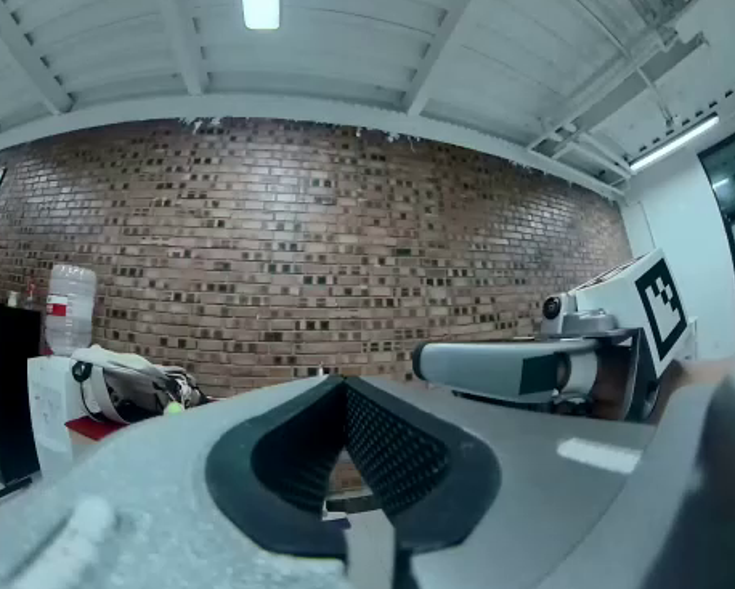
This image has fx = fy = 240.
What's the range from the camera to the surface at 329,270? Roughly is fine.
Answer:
1.3 m
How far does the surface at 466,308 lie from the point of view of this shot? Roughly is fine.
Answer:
1.5 m
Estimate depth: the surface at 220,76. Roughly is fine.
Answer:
1.2 m
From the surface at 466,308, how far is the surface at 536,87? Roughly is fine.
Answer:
1.9 m
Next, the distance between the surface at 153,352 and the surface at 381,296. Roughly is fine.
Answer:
1.3 m
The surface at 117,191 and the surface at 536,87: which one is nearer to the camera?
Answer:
the surface at 117,191
